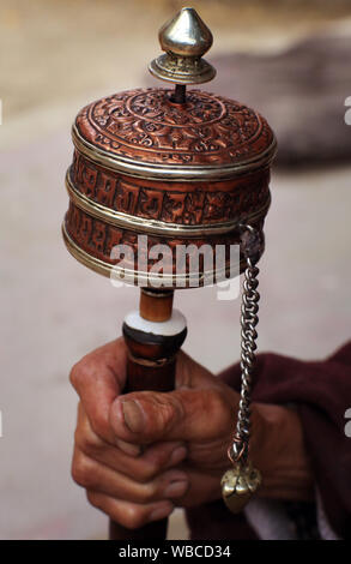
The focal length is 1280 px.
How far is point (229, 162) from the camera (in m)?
0.597
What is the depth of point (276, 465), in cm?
78.6
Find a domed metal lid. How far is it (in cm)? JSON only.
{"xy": [176, 119], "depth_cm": 61.0}
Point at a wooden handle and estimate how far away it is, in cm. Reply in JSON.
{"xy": [150, 371], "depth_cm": 68.3}
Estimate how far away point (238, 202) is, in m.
0.611
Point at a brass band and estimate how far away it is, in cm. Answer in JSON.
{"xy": [155, 225], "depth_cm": 59.8}
